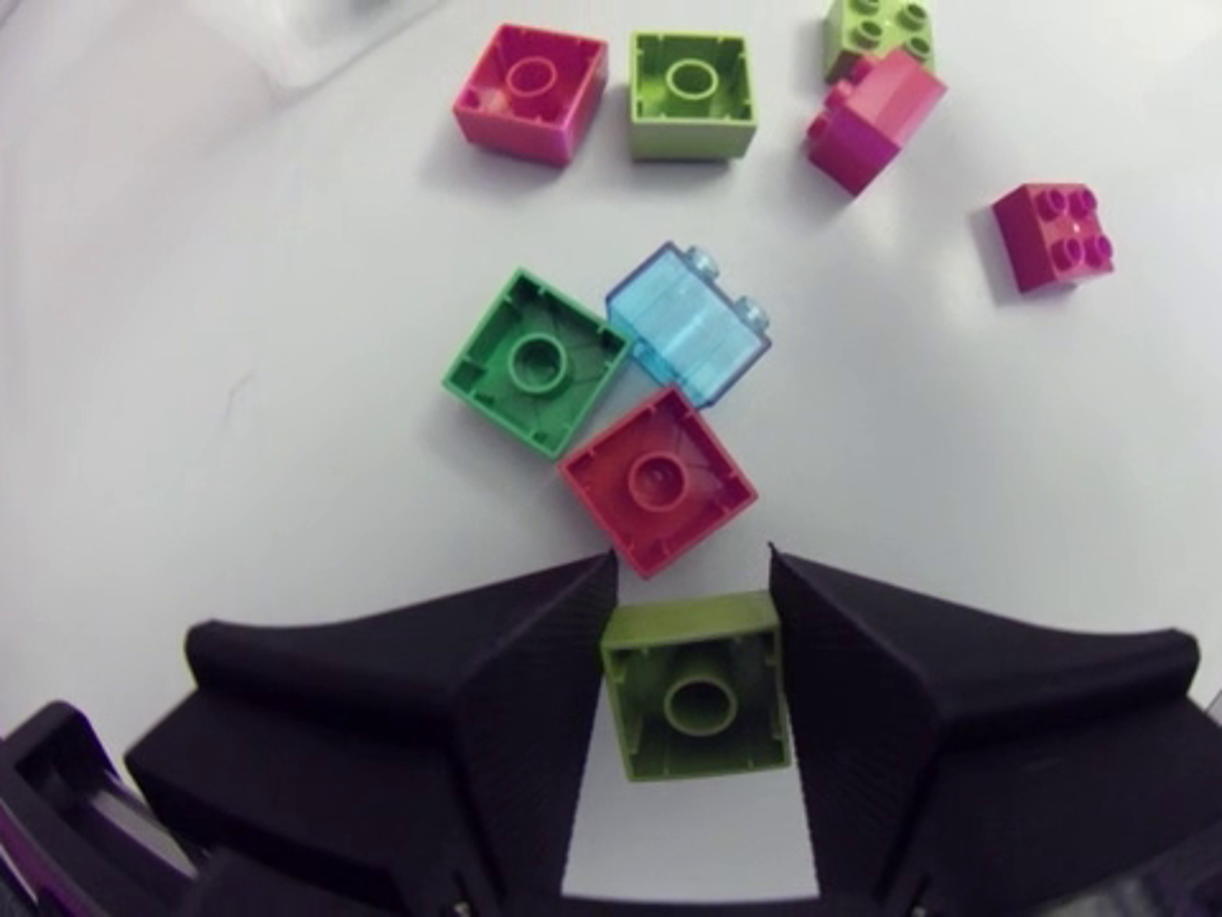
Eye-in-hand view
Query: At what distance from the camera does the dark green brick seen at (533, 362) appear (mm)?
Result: It's 130 mm away.
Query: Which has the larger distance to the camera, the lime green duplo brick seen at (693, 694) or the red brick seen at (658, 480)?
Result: The red brick is farther.
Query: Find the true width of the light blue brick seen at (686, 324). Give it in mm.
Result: That'd be about 31 mm.
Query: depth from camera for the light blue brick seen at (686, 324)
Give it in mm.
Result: Depth: 120 mm.
